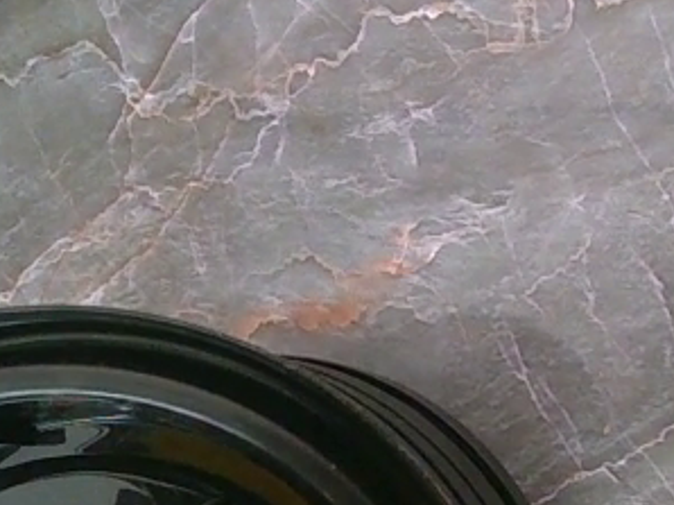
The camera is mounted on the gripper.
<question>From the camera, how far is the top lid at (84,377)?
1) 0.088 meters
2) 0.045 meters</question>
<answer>1</answer>
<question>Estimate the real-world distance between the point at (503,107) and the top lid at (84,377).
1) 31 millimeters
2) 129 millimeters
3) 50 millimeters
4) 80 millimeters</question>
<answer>4</answer>
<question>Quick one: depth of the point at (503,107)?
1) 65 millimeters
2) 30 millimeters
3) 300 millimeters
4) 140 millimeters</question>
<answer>4</answer>
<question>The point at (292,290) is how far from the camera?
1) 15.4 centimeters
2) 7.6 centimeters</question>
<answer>1</answer>
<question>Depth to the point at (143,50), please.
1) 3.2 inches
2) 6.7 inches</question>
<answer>2</answer>
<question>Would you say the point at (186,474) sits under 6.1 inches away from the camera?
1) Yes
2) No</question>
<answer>1</answer>
